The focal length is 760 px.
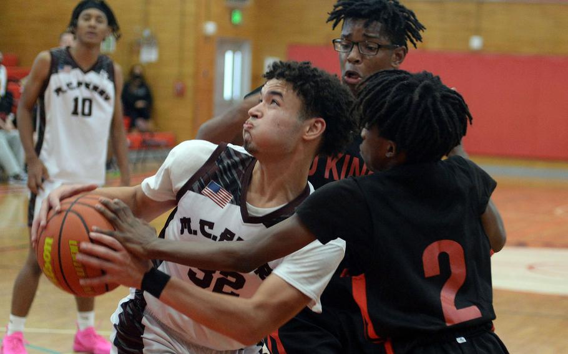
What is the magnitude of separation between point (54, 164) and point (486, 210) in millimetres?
3146

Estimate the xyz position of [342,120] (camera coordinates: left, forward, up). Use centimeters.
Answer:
(-20, 266, 20)

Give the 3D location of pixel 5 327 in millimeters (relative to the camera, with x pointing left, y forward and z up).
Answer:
(1776, 4855, -963)

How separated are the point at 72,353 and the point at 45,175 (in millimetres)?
1100

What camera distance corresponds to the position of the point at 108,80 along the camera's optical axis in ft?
16.0

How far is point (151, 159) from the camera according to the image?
14922mm

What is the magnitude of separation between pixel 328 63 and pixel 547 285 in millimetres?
10985

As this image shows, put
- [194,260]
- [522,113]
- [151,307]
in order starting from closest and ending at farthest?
1. [194,260]
2. [151,307]
3. [522,113]

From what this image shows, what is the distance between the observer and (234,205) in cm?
255

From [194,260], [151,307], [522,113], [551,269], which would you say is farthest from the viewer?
[522,113]

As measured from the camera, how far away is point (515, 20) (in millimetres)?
16172

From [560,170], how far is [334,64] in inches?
210

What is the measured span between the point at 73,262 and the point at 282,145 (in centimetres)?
76

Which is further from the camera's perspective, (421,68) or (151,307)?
(421,68)

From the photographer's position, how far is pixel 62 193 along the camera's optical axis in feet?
8.18

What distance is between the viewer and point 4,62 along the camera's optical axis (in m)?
15.8

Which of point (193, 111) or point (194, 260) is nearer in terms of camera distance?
point (194, 260)

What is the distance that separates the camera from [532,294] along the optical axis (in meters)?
6.52

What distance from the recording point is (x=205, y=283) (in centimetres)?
255

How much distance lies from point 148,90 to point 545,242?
938cm

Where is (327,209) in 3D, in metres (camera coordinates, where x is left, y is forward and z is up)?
(-0.12, 2.16, -0.09)

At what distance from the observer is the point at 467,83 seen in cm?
1631

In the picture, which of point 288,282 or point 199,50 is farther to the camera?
point 199,50
